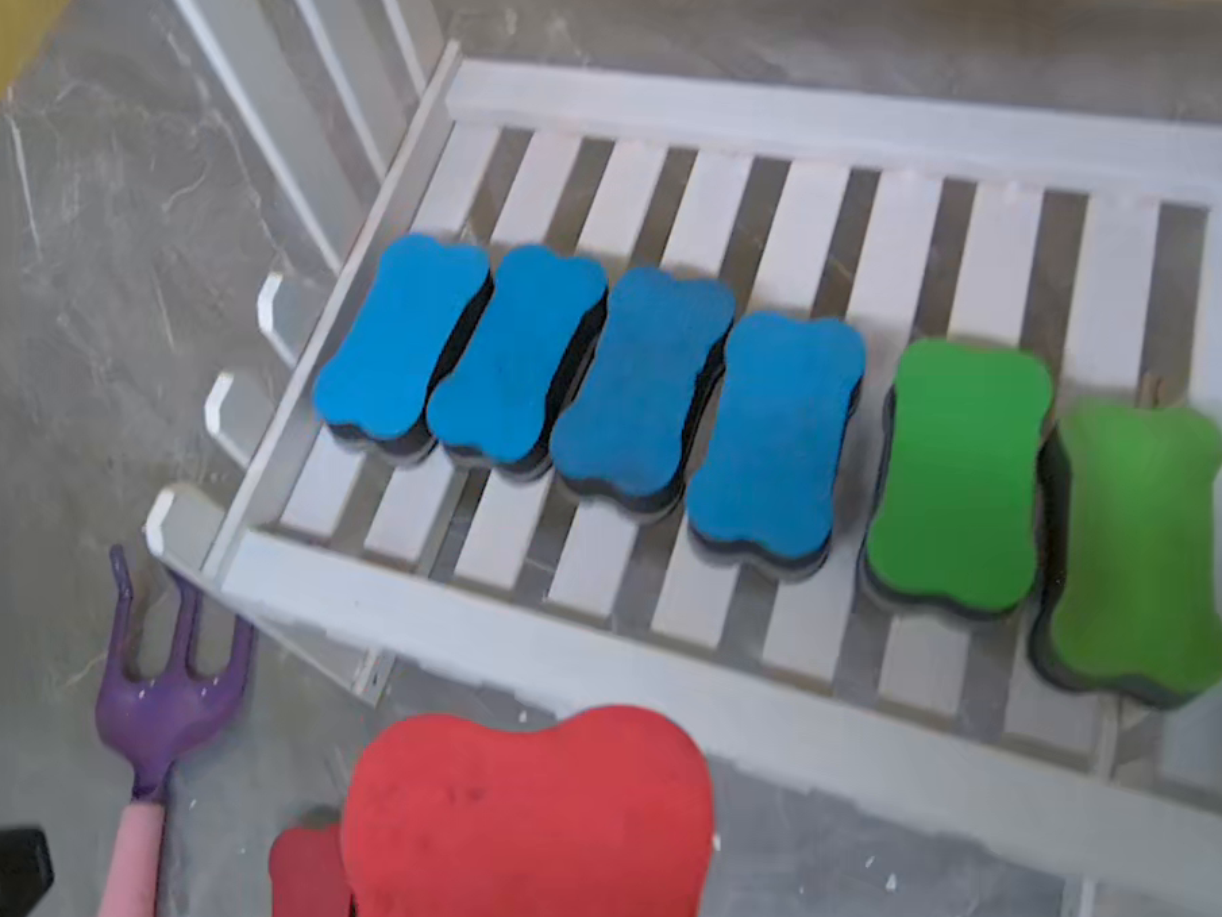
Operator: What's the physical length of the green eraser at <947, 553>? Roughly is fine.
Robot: 7 centimeters
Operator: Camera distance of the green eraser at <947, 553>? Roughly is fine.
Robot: 23 centimeters
